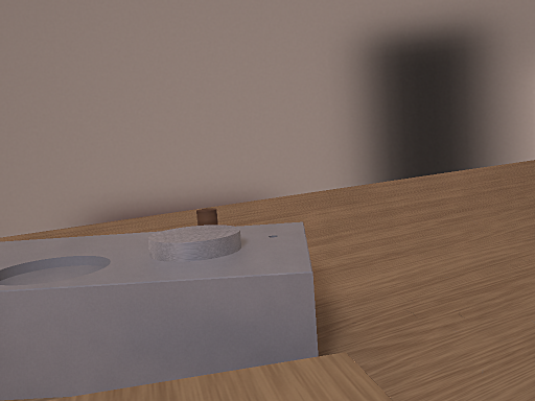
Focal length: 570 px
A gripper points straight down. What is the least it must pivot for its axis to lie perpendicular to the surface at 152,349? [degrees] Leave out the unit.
90
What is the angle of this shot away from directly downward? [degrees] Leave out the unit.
83
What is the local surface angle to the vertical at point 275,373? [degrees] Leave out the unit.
90
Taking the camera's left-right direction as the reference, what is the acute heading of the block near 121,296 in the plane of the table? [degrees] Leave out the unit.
2
